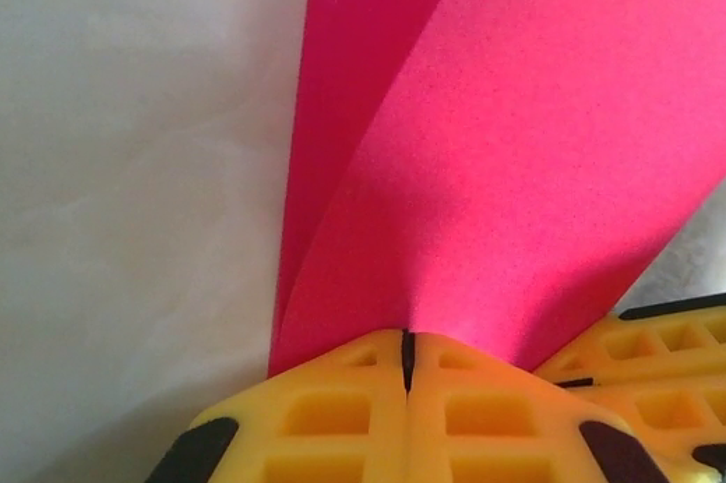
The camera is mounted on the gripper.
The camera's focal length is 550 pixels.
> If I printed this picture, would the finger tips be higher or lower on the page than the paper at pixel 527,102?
Lower.
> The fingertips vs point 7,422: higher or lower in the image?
Higher.
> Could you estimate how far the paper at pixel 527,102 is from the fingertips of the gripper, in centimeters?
~4.8 centimetres.
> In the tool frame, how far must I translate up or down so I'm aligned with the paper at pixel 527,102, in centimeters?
Up by 4.3 centimetres.
